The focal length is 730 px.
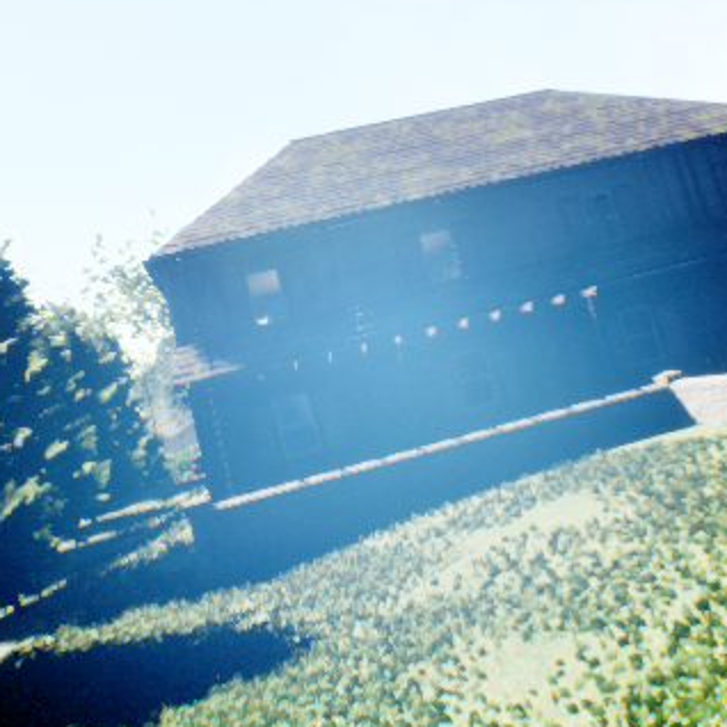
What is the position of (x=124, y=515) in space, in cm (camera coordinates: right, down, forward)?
(-966, 591, 3004)

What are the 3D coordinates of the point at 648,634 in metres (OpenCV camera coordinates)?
(2.30, 2.15, 6.51)

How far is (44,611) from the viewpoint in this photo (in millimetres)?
18507

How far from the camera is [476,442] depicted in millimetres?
15109

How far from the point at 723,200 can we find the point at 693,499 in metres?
15.4

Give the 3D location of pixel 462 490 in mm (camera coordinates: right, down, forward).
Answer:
(1892, 2349, 14832)

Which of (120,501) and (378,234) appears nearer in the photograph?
(378,234)

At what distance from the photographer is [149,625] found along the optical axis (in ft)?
44.1

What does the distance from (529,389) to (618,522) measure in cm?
1093

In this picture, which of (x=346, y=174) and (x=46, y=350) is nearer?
(x=346, y=174)

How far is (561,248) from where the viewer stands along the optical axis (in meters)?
21.1

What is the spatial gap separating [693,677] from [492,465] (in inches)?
376

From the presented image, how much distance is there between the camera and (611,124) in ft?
76.6

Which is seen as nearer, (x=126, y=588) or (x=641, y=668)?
(x=641, y=668)

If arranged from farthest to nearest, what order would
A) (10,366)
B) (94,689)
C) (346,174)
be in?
1. (10,366)
2. (346,174)
3. (94,689)

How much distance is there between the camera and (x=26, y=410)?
25.8 meters

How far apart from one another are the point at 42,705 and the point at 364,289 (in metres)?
12.2

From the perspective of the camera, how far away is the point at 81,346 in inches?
1430

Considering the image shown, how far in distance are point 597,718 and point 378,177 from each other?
18.4 meters

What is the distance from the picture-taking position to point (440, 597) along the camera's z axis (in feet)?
29.9

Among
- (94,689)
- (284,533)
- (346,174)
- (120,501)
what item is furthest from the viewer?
(120,501)

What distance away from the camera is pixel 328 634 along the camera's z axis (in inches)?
371

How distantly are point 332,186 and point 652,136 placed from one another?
996 centimetres
